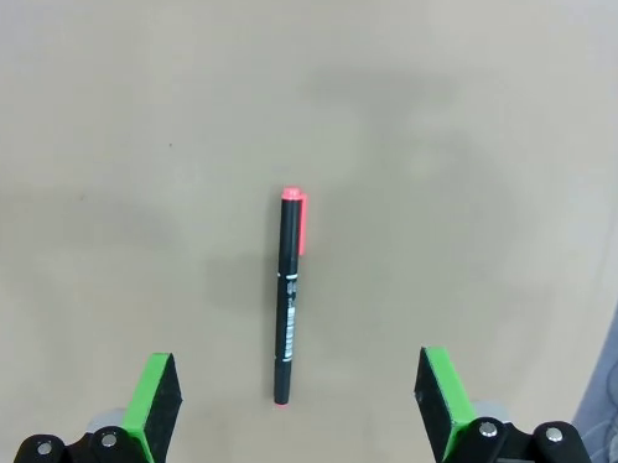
<question>Which has the larger distance to the camera, the surface at (383, 373) or the surface at (50, 227)? Answer in JSON.</question>
<answer>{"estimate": "surface at (383, 373)"}</answer>
<question>the camera and the black pen at (289, 298) less than 500 mm apart? Answer in JSON.</question>
<answer>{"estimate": true}</answer>
<question>How much distance separates the camera from the surface at (144, 206) in mm? Answer in JSON.</question>
<answer>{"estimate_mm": 241}</answer>
<question>How far away does the surface at (571, 32) sit from the point where this was shot in mm? Answer in JSON.</question>
<answer>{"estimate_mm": 242}</answer>
<question>Depth of the surface at (113, 398) from the viewer in mm? Answer in JSON.</question>
<answer>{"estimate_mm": 264}</answer>
<question>Tell me the distance from the viewpoint to the surface at (535, 401). In mm, please. Answer in JSON.</question>
<answer>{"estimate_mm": 298}</answer>
<question>Find the depth of the surface at (186, 446). In mm, please. Answer in JSON.</question>
<answer>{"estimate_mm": 276}</answer>
